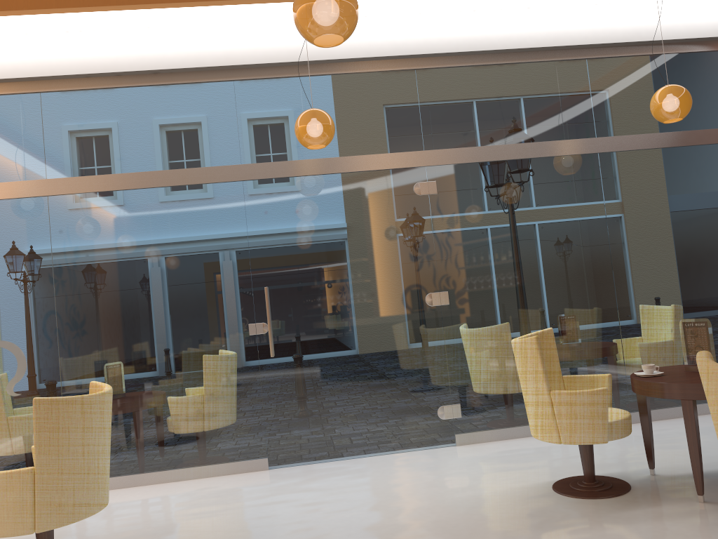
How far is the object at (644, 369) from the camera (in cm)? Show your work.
Endpoints: (633, 373), (663, 373)
Actual size ≈ 19.3 cm
Size in pixels = 663 - 633 = 30 px
Focal length ≈ 620 px
Depth = focal length · actual size / size in pixels = 620 · 19.3 / 30 = 398.9 cm
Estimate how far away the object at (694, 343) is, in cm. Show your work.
Endpoints: (689, 318), (694, 364)
Actual size ≈ 29.3 cm
Size in pixels = √((694 - 689)² + (364 - 318)²) = 46 px
Depth = focal length · actual size / size in pixels = 620 · 29.3 / 46 = 394.9 cm
